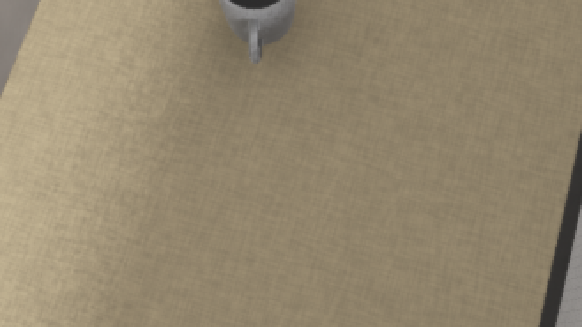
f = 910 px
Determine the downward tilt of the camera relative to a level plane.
79 deg
